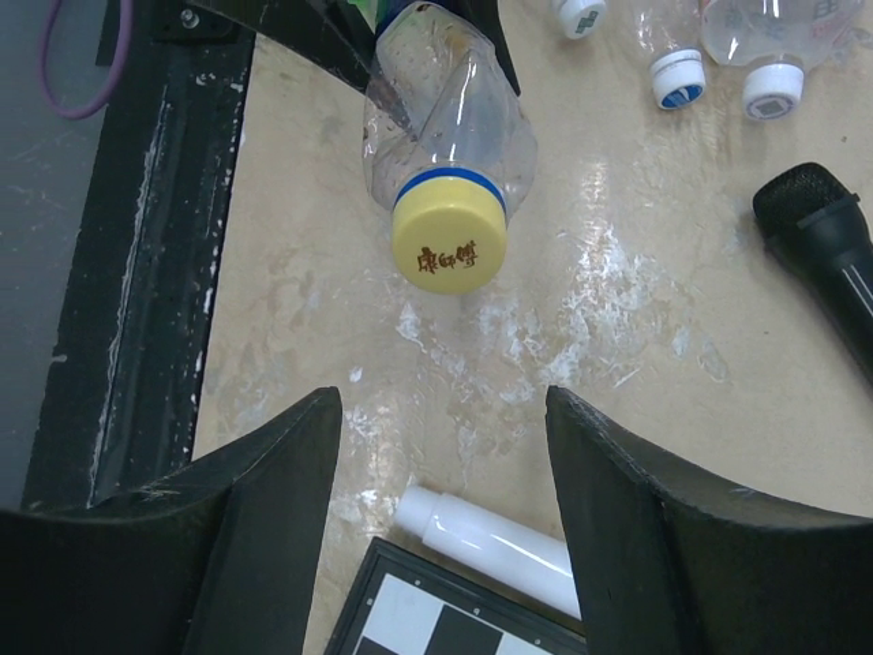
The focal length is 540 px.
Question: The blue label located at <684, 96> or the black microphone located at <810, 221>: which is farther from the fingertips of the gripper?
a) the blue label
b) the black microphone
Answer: a) the blue label

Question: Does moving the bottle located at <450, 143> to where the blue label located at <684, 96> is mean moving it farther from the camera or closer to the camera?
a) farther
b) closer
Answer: a) farther

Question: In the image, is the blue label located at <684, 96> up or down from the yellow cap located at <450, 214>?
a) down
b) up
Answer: b) up

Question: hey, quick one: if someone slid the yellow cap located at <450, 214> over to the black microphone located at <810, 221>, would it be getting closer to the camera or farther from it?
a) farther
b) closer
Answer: a) farther

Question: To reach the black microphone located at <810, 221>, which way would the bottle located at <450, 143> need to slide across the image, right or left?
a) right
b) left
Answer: a) right

